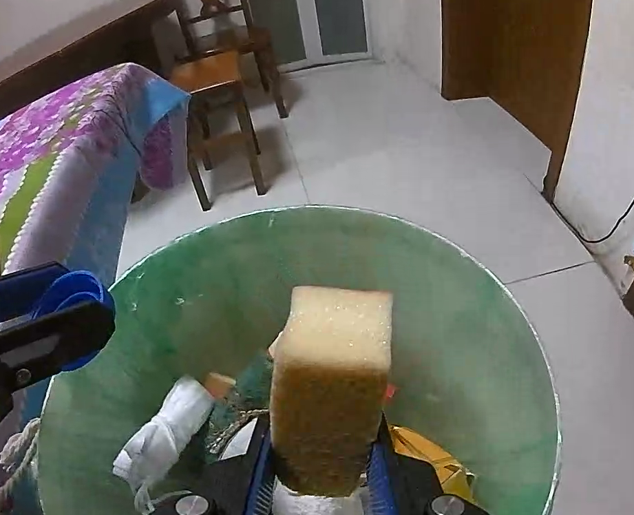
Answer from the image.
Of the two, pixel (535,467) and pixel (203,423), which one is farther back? Pixel (203,423) lies farther out.
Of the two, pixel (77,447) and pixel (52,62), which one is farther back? Pixel (52,62) lies farther out.
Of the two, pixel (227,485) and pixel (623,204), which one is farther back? Pixel (623,204) lies farther out.
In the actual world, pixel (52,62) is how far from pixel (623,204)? About 1594 mm.
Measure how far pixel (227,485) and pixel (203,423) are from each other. It's about 184 mm.
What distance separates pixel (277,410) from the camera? Roughly 98 mm from the viewpoint.
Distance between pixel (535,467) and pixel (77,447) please Approximately 221 mm.
